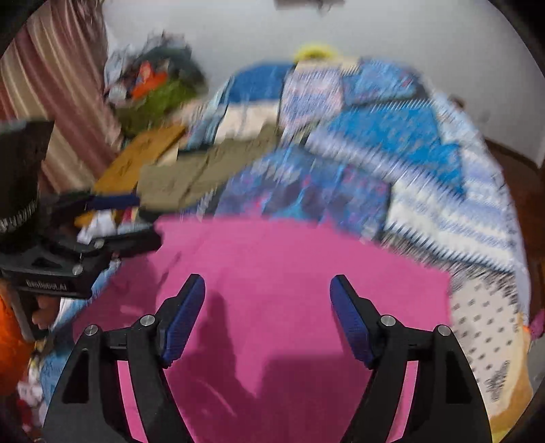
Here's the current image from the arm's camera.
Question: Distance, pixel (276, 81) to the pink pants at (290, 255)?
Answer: 58.7 cm

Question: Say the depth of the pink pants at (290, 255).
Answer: 16.6 cm

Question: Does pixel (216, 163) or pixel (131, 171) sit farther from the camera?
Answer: pixel (131, 171)

